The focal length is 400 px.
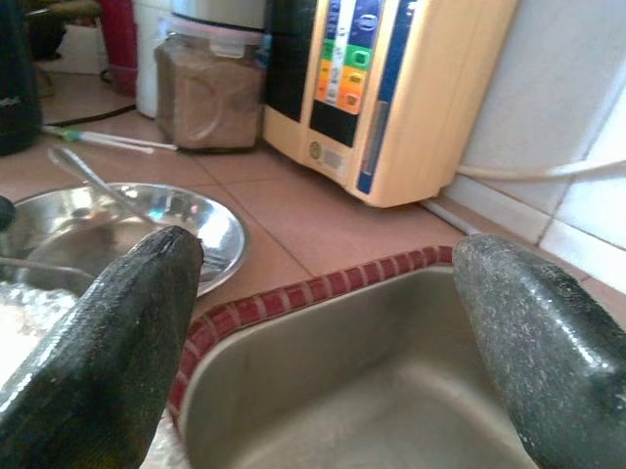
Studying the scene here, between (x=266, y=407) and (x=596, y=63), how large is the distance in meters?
0.427

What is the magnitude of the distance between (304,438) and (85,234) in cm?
25.3

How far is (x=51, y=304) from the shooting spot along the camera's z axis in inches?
7.34

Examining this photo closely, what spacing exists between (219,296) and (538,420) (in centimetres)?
22.6

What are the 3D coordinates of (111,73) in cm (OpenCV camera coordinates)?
(-33.4, -25.4, 64.1)

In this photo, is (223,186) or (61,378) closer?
(61,378)

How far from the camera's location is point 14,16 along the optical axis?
37.5 cm

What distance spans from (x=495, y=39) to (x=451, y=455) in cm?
40.3

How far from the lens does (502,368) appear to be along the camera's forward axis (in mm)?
78

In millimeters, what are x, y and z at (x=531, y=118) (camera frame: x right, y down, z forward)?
(229, -116, 412)

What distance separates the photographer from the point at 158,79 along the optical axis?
0.485m

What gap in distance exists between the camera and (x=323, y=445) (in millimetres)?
353

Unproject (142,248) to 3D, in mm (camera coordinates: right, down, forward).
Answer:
(-35, 4, 81)

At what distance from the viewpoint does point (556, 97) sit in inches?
15.37

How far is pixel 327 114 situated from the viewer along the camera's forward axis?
40.8 centimetres

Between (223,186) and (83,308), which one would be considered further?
(223,186)

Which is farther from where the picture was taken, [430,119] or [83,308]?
[430,119]

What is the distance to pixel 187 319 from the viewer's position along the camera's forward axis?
88mm

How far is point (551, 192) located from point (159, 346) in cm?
43.7

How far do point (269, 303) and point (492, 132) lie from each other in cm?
33.1

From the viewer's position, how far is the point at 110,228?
0.987 ft

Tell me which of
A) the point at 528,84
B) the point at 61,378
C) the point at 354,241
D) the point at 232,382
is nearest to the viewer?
the point at 61,378

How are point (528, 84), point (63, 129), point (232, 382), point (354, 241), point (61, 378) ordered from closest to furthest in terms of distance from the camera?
point (61, 378) < point (232, 382) < point (354, 241) < point (528, 84) < point (63, 129)
